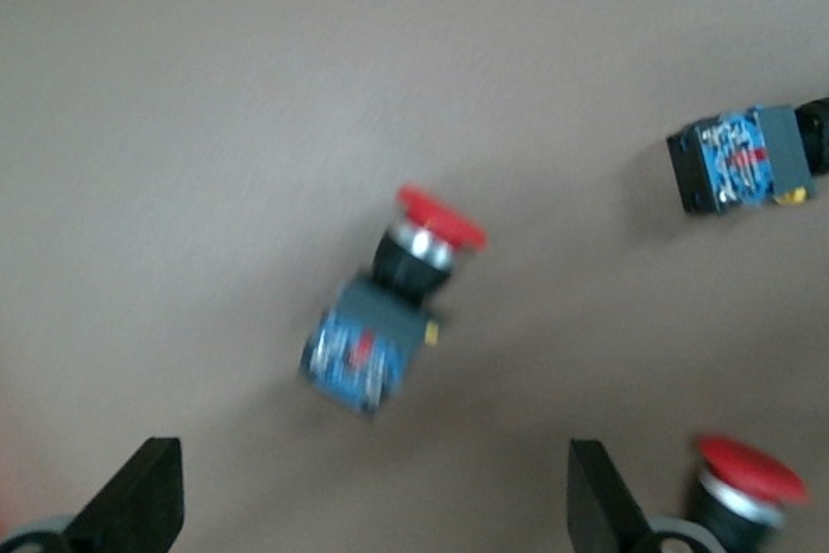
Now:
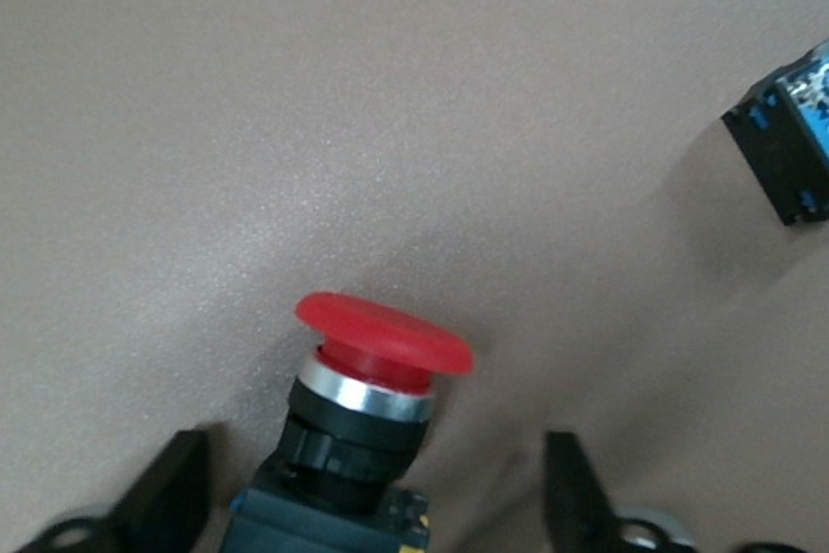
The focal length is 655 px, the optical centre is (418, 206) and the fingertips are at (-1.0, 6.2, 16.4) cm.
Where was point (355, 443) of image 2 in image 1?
[412, 269]
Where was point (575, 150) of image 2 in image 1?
[572, 138]
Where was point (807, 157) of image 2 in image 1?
[699, 175]
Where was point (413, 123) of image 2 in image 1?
[478, 98]
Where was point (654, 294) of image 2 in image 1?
[596, 234]
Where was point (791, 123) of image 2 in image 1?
[695, 153]
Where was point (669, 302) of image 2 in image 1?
[604, 241]
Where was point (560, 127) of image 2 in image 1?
[567, 122]
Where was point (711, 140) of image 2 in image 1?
[656, 150]
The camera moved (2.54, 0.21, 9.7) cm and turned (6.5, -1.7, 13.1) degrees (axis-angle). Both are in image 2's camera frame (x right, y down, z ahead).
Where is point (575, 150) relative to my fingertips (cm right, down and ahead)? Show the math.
Same point in image 1: (572, 138)
Lens distortion: small
Corrected for the turn = (572, 138) rotated by (-6.5, 1.7, -13.1) degrees = (580, 176)
Disparity in y = 176 - 150 = 26 px
Pixels from centre = 176 - 206 = -30 px
Depth = (focal length * move down - pixels from centre * move ahead) / disparity = (655 * 0.21 - (-30) * 9.7) / 26 = (137.55 - (-291)) / 26 = 428.55 / 26 = 16.5 cm
Right of the camera = (x - centre x) * depth / focal length = (575 - 418) * 16.5 / 655 = 4.0 cm
Down from the camera = (y - centre y) * depth / focal length = (150 - 206) * 16.5 / 655 = -1.4 cm
Offset = (right, down, depth) - fingertips = (4.0, -1.4, 16.5) - (-1.0, 6.2, 16.4) = (5.0, -7.6, 0.1) cm
Between the fingers? no
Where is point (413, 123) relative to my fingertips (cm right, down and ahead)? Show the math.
Same point in image 1: (478, 98)
Lens distortion: small
Corrected for the turn = (478, 98) rotated by (-6.5, 1.7, -13.1) degrees = (479, 160)
Disparity in x = 479 - 413 = 66 px
Pixels from centre = 479 - 418 = 61 px
Depth = (focal length * move right - pixels from centre * move ahead) / disparity = (655 * 2.54 - 61 * 9.7) / 66 = (1663.7 - 591.7) / 66 = 1072 / 66 = 16.2 cm
Right of the camera = (x - centre x) * depth / focal length = (413 - 418) * 16.2 / 655 = -0.1 cm
Down from the camera = (y - centre y) * depth / focal length = (123 - 206) * 16.2 / 655 = -2.1 cm
Offset = (right, down, depth) - fingertips = (-0.1, -2.1, 16.2) - (-1.0, 6.2, 16.4) = (0.9, -8.3, -0.2) cm
Between the fingers? no
